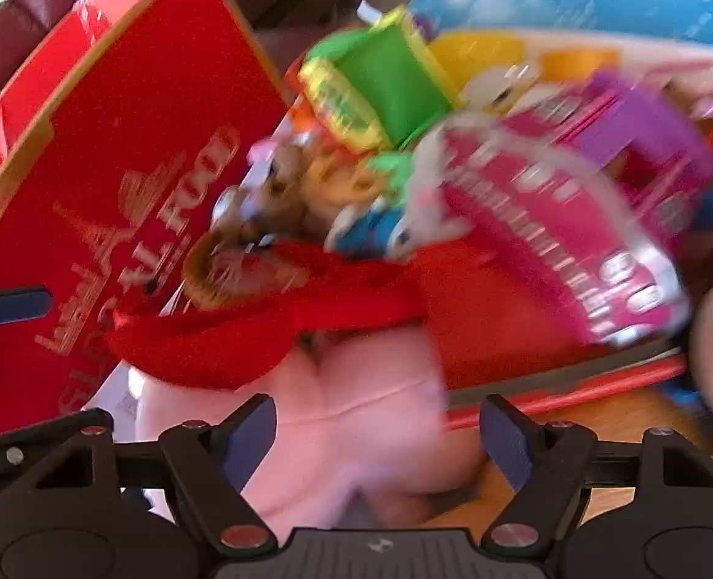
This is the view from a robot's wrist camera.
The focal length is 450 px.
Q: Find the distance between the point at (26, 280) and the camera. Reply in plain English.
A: The camera depth at the point at (26, 280) is 30.2 centimetres.
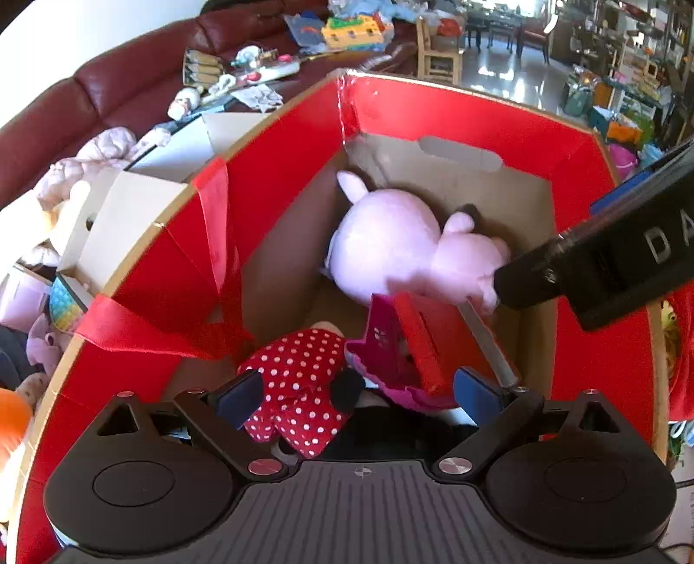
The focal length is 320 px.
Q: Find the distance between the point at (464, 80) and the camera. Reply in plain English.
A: The camera depth at the point at (464, 80) is 226.2 centimetres.
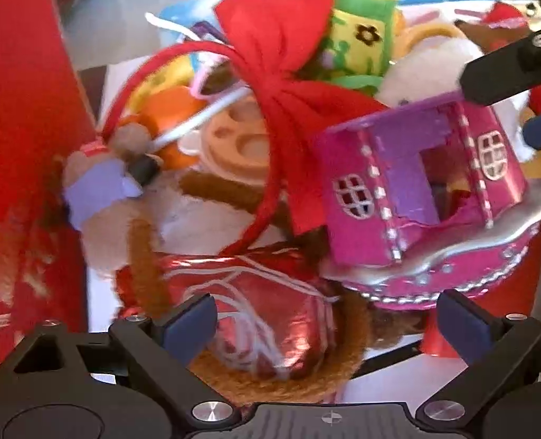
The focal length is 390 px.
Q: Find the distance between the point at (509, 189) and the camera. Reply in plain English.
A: The camera depth at the point at (509, 189) is 14.7 centimetres.
